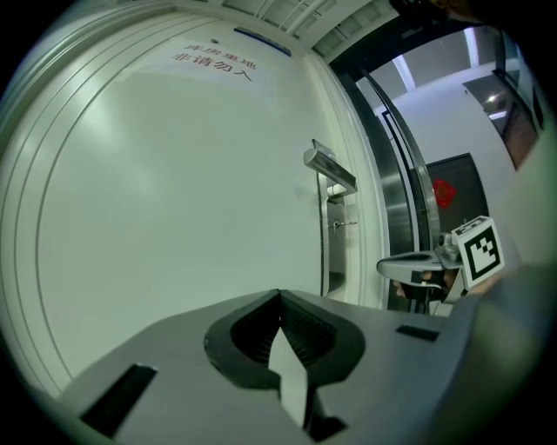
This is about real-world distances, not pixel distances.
How far apart, point to point, are the point at (232, 211) and the point at (231, 265)? Use a full sentence.
The real-world distance between the point at (232, 211) and the point at (231, 265) is approximately 6.5 centimetres.
Checking: how far is the point at (314, 176) from my camera right now? Use a full sentence.
The range from the camera to the point at (314, 176) is 25.1 centimetres.
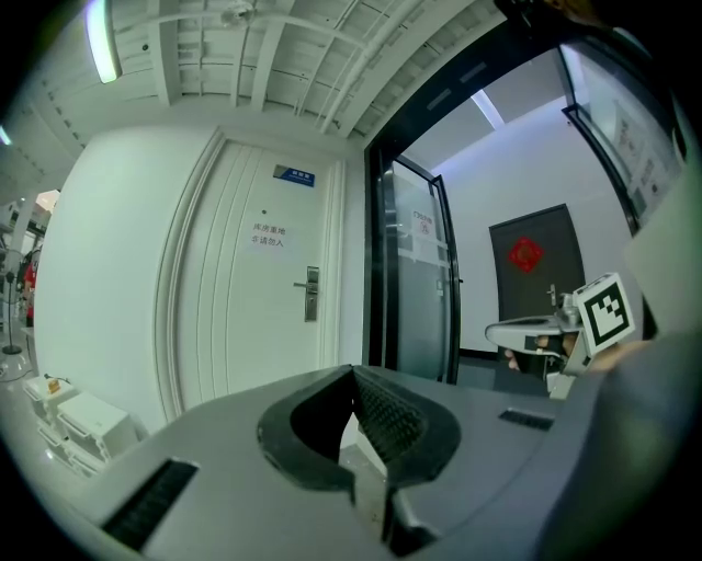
How far apart, point to point, are the point at (270, 164) and the point at (247, 347)? Use a full sentence.
The real-world distance between the point at (270, 164) and the point at (247, 347) is approximately 122.1 centimetres.
Checking: how far is the point at (247, 347) from my camera right now? Use a full sentence.
The range from the camera to the point at (247, 347) is 76.6 centimetres.
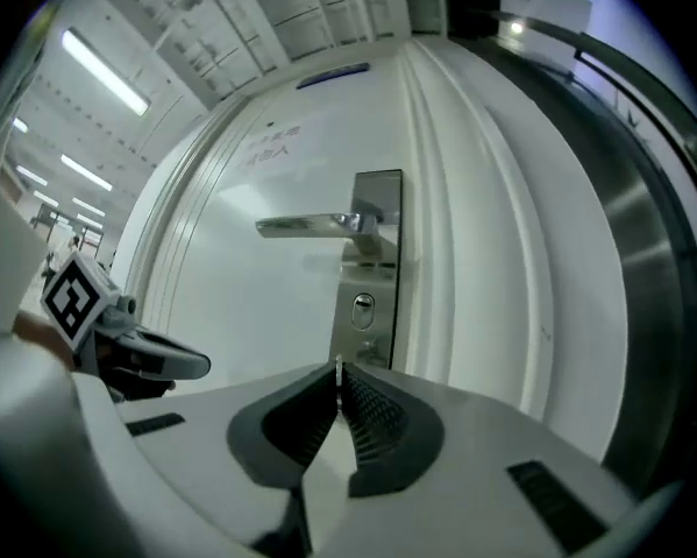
How far apart, point to point, are the point at (293, 359) and the point at (340, 432)? Use a full sentence.
The real-world distance between the point at (293, 359) and the point at (340, 432) is approximately 10.6 centimetres.
Checking: how far is the point at (484, 206) from my camera right now? Use a full sentence.
The range from the camera to the point at (484, 206) is 14.8 centimetres.
